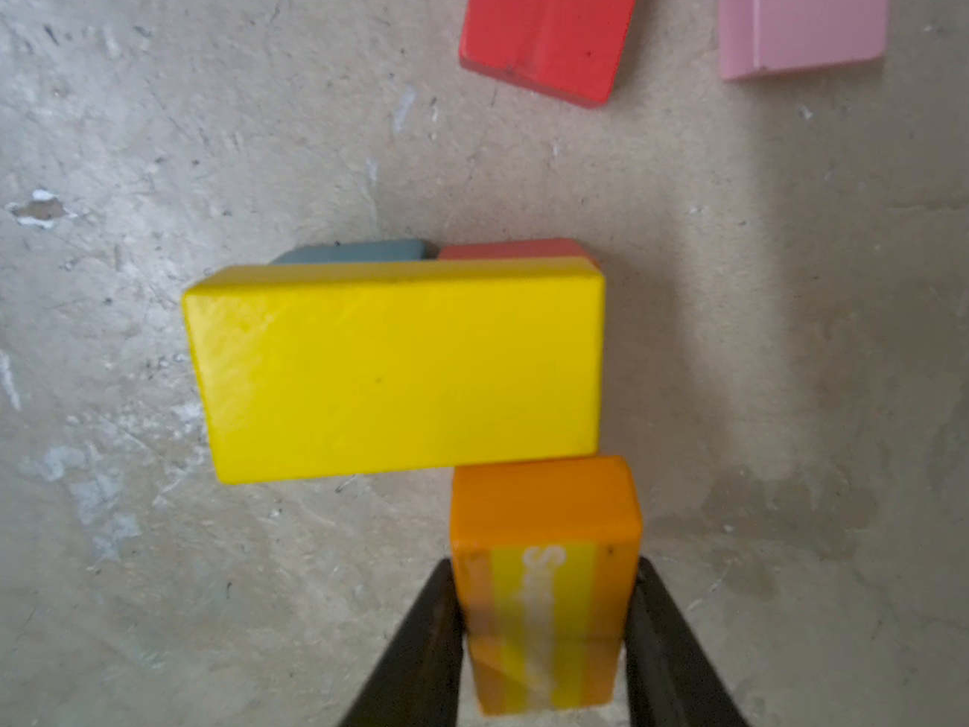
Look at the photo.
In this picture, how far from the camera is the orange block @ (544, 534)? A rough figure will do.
Approximately 0.07 m.
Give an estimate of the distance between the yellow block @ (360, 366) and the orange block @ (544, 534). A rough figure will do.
Approximately 0.04 m.
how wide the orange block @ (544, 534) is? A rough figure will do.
Approximately 0.03 m.
